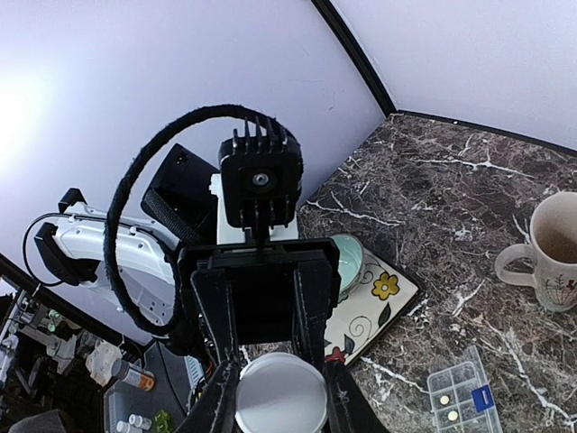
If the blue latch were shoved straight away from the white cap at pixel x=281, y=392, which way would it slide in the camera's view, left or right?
right
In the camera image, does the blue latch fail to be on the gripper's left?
yes
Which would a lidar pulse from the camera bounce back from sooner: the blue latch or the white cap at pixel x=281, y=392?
the white cap
